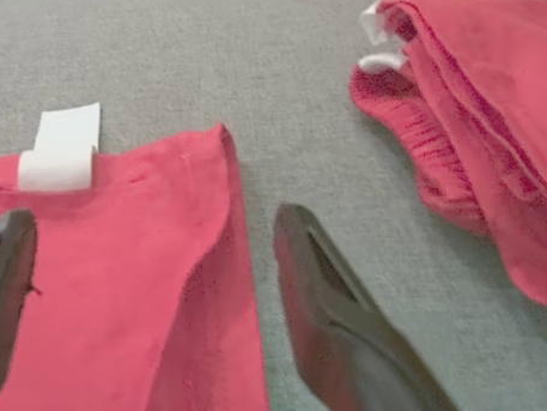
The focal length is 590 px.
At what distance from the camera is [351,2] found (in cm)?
30.4

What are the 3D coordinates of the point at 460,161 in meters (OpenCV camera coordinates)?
(0.052, -0.013, 0.184)

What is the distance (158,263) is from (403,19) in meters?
0.122

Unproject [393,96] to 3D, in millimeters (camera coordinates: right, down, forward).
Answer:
(42, -40, 224)

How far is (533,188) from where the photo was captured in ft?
0.568

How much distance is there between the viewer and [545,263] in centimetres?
17.6

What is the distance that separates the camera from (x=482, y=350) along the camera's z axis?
18.0cm

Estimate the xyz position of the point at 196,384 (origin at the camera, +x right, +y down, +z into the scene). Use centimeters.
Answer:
(-2.1, 4.8, 16.0)

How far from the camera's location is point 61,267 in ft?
0.598

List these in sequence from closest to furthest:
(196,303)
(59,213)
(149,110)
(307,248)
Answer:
(307,248), (196,303), (59,213), (149,110)

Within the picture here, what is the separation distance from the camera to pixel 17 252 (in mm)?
92

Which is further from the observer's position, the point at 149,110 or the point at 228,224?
the point at 149,110

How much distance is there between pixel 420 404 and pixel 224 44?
0.736 ft

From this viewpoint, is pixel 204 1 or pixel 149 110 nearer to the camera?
pixel 149 110

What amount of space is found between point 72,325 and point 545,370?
0.433 ft

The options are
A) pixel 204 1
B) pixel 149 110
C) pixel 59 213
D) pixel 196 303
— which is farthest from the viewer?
pixel 204 1

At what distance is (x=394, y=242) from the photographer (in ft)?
0.658

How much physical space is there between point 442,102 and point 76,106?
14.0 cm

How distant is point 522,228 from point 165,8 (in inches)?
8.01

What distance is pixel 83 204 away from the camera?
19.7cm

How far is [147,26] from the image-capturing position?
0.285 metres

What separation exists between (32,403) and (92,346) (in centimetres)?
2.3

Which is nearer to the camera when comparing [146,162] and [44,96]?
[146,162]
